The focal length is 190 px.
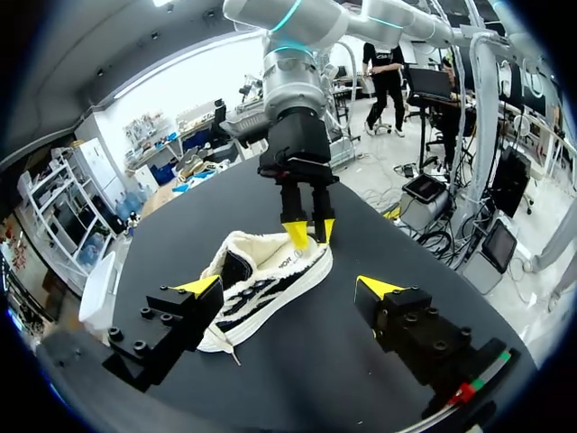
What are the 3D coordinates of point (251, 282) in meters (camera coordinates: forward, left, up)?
(0.186, 0.040, -0.073)

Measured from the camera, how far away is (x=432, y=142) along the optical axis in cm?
173.6

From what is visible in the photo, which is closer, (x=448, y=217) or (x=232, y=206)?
(x=232, y=206)

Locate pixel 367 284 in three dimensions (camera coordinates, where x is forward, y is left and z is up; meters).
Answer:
(0.095, -0.043, -0.040)

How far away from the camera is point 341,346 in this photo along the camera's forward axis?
0.598ft

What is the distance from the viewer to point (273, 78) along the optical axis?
0.23 m

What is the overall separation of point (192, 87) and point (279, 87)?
4.50 m

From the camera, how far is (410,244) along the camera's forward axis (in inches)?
10.16

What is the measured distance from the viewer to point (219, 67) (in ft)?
10.28

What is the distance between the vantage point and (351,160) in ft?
6.46

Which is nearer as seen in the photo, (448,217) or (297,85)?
(297,85)

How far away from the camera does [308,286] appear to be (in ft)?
0.84

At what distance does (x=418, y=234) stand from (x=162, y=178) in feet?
13.93

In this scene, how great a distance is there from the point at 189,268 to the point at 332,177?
1.083ft

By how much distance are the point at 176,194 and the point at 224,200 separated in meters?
0.90

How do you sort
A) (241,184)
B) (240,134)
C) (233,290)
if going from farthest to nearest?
(240,134) → (241,184) → (233,290)

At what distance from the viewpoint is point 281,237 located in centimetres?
27.8

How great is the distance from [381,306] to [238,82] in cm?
466.5

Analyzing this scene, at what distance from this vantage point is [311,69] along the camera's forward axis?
0.23 m

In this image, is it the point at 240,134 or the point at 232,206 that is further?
the point at 240,134

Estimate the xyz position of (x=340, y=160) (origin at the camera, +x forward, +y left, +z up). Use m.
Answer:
(1.900, -0.522, 0.548)

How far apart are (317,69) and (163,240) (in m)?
0.56

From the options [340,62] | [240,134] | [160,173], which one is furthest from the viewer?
[340,62]
